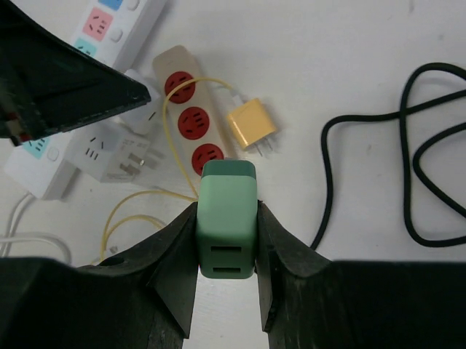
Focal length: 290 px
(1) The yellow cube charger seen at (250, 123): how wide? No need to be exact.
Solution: 4 centimetres.
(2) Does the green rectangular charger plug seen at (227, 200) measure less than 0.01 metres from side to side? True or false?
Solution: False.
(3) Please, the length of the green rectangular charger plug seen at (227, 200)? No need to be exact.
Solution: 6 centimetres.
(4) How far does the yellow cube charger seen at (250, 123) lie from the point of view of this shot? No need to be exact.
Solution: 30 centimetres.
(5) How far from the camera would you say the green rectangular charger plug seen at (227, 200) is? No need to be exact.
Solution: 12 centimetres.
